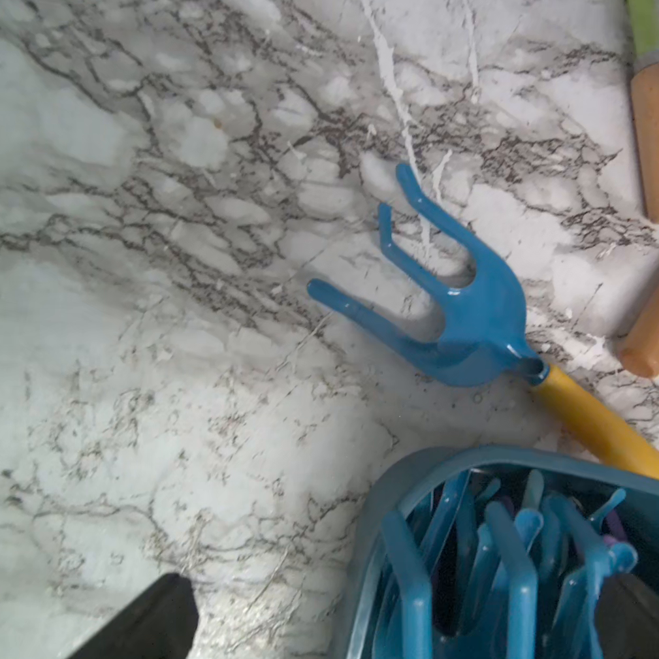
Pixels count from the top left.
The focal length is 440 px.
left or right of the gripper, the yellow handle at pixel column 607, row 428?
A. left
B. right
B. right

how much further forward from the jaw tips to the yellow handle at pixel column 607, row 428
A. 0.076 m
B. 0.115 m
B. 0.115 m

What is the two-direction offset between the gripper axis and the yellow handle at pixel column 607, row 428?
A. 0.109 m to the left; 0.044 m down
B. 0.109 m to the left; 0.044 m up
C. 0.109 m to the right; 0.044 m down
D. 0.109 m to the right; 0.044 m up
C. 0.109 m to the right; 0.044 m down

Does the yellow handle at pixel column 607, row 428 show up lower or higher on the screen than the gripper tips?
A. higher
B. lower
A. higher

